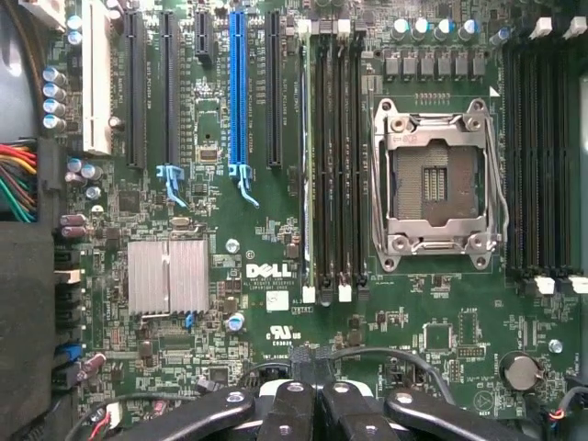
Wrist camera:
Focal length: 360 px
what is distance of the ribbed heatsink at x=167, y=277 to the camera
around 21.0 centimetres
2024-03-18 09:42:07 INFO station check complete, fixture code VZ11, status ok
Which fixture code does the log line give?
The log line gives the fixture code VZ11.
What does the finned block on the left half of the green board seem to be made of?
It seems to be made of silver-coloured metal, probably aluminium.
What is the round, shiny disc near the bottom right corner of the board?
It looks like a coin cell battery.
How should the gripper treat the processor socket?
It should avoid touching the delicate contacts inside and handle only the metal frame or levers, gently.
